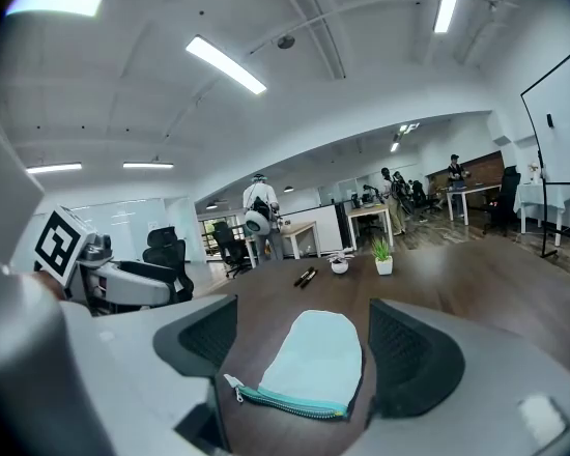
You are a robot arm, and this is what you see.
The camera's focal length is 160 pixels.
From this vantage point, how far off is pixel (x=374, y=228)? 3951 millimetres
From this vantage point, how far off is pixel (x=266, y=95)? 2726 millimetres
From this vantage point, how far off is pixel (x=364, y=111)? 2098 millimetres
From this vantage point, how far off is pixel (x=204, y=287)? 2757 millimetres
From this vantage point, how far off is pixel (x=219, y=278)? 3124 millimetres
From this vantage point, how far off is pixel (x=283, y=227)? 2578 millimetres
